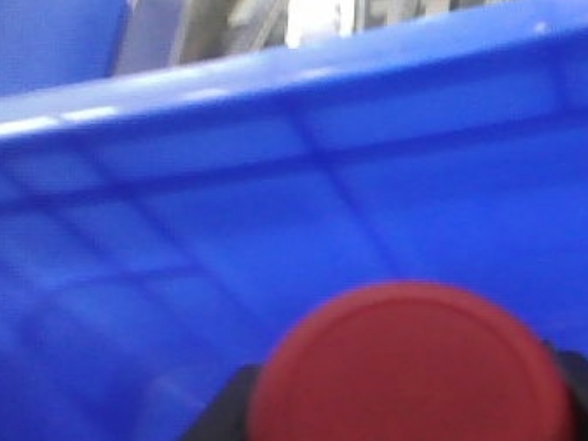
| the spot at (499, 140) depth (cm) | 22.8 |
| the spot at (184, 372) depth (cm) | 37.3 |
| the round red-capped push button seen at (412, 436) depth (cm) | 9.4 |
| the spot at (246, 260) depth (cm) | 29.3 |
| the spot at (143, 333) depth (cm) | 34.6 |
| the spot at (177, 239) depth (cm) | 28.6 |
